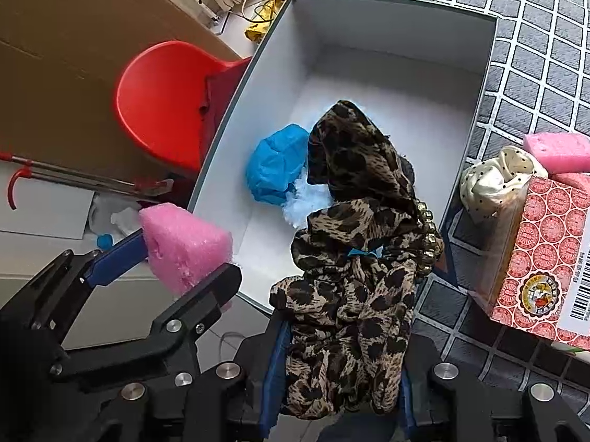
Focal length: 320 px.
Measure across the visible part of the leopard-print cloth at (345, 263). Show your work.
True size ≈ 4.3 cm
Edge pixels: (292, 253), (416, 277)
Apparent size = √((416 − 292)² + (277 − 253)²) = 126 px
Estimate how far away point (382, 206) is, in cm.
11.1
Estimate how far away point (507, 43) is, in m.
0.28
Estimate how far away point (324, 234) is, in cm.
10.6
